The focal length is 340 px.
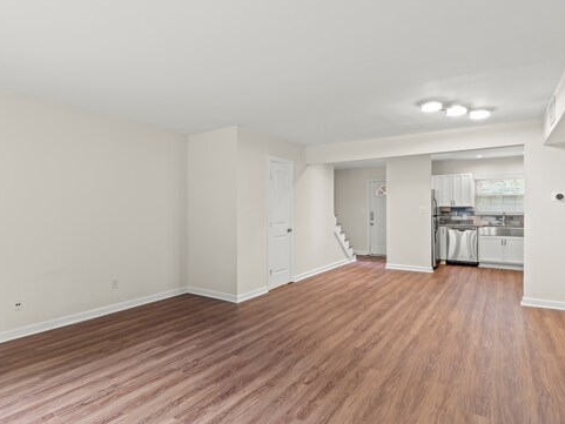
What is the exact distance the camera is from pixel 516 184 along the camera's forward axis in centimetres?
845

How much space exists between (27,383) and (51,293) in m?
1.43

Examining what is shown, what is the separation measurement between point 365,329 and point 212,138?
3491mm

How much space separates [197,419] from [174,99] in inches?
123

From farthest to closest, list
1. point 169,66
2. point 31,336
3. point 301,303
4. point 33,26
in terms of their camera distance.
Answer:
point 301,303, point 31,336, point 169,66, point 33,26

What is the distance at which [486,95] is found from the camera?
12.5 ft

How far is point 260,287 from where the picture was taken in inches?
217

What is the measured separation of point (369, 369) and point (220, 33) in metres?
2.93

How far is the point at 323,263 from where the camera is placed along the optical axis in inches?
293

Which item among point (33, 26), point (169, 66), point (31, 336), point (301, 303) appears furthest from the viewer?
point (301, 303)

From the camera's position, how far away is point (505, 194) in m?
8.52

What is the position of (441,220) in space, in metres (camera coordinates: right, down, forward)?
(3.96, 0.20, 8.80)

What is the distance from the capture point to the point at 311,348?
343 cm

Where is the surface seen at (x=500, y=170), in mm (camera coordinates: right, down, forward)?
(5216, -994, 8424)

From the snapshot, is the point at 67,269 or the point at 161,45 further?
the point at 67,269

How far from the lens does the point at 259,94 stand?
369cm

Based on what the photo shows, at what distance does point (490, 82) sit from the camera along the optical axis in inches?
135

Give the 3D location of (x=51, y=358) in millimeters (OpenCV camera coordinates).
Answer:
(-2130, 1346, 3090)

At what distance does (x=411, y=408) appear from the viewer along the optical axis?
2.42m

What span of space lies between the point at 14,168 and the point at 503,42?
15.4 feet

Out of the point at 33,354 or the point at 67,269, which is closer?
the point at 33,354

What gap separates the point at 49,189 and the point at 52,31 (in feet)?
7.06

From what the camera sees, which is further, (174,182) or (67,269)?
(174,182)
